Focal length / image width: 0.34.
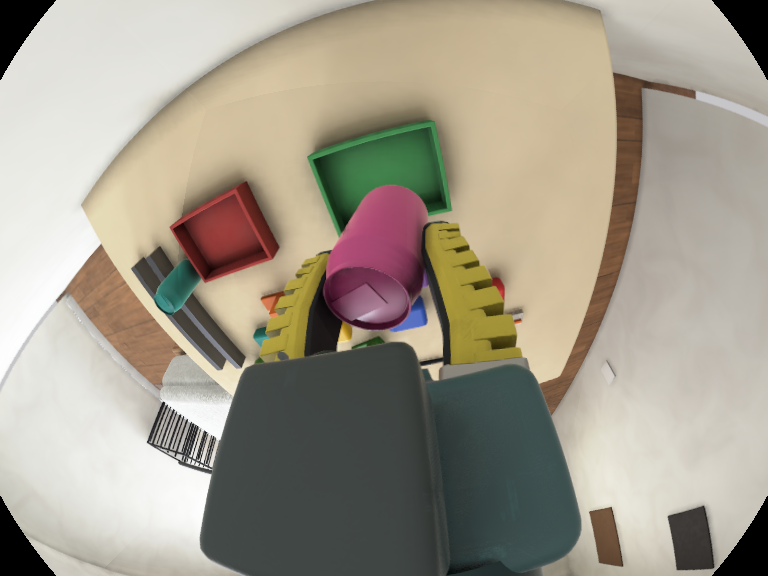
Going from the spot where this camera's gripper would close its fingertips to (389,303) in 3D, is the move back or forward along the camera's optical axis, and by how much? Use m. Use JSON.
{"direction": "back", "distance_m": 0.030}

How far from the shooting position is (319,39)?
0.574 feet

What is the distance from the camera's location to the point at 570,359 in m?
1.939

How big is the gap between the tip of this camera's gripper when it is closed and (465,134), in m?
0.206

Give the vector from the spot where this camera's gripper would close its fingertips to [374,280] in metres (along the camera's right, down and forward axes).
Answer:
(-0.003, 0.010, -0.037)

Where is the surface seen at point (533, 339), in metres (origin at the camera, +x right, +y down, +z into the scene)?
(0.302, 0.104, 0.466)

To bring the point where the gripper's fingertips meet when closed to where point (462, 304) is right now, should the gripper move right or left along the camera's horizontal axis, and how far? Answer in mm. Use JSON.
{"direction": "right", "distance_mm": 26}

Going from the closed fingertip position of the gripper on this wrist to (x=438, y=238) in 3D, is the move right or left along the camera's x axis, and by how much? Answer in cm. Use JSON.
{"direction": "right", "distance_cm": 2.5}

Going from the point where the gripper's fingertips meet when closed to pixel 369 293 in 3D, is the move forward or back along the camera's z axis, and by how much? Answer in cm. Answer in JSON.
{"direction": "back", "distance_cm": 3.3}

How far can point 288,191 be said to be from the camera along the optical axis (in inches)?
11.10

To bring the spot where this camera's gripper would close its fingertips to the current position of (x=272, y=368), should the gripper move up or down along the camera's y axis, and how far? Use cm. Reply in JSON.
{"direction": "down", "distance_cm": 2.6}

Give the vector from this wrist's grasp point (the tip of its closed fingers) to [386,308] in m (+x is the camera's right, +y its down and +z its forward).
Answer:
(0.001, 0.022, -0.027)

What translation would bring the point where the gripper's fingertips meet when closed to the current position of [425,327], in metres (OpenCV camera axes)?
(0.069, 0.079, 0.287)

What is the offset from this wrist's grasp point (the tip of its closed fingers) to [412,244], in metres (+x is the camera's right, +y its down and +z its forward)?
(0.013, -0.006, -0.028)

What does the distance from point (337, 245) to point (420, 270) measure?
1.48 inches

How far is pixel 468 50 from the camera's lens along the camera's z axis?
0.601 ft

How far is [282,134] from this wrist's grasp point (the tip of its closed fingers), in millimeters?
213

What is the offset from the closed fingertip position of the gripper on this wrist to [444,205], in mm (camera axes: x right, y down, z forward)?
(68, -78, 135)

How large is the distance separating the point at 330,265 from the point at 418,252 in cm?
3.9

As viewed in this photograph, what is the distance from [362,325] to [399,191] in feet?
0.259
